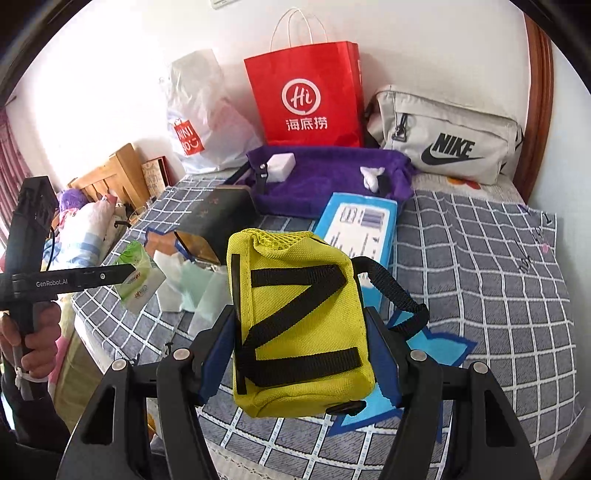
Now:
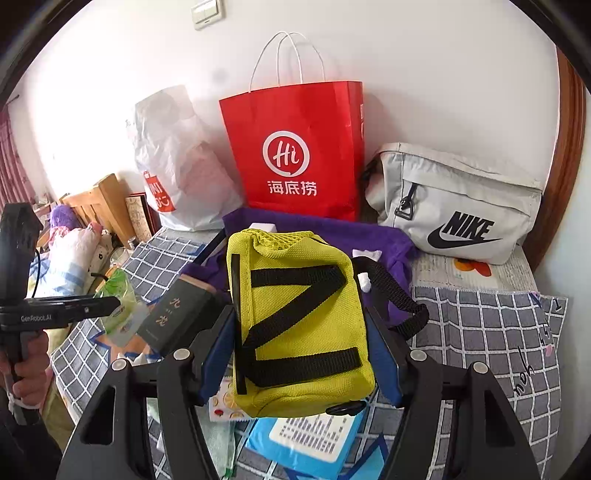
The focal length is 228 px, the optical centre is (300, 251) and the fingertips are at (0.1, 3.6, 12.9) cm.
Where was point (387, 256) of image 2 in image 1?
[389, 170]
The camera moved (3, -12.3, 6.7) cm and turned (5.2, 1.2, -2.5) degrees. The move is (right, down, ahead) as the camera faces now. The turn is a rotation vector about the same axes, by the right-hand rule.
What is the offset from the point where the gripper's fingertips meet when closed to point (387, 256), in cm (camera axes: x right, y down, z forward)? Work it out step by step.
Match in image 1: (389, 170)
Lens distortion: too large to triangulate
Depth ≈ 35.2 cm
Right of the camera ≈ 14.2 cm
Down from the camera ≈ 0.8 cm
From the fingertips = (right, down, depth) - fingertips = (14.2, 0.8, 35.2) - (0.1, 3.6, 12.9) = (14.1, -2.8, 22.3) cm
Would closing now pinch that exact spot? no
